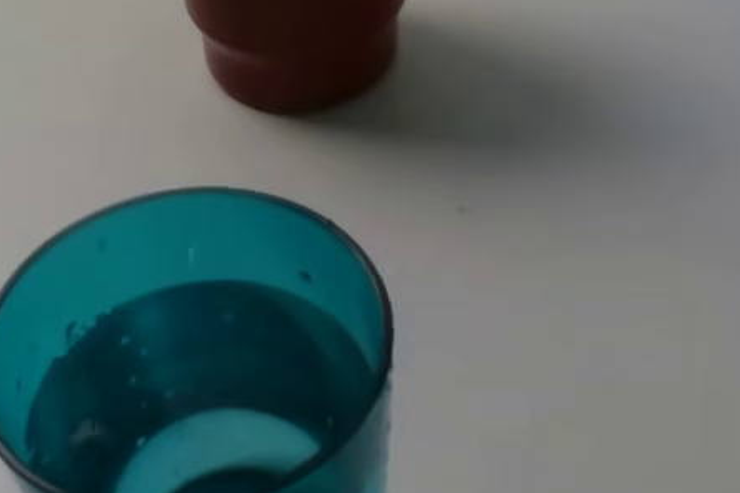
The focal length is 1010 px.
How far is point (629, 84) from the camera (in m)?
0.350
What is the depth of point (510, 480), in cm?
25.9
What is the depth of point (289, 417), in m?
0.224
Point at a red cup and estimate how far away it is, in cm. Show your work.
Location: (297, 29)
Endpoints: (204, 34), (395, 34)
Apparent size = 395 − 204 = 191 px
Real size ≈ 6.4 cm
Depth = focal length × real size ÷ apparent size = 1010 × 6.4 ÷ 191 = 33.8 cm
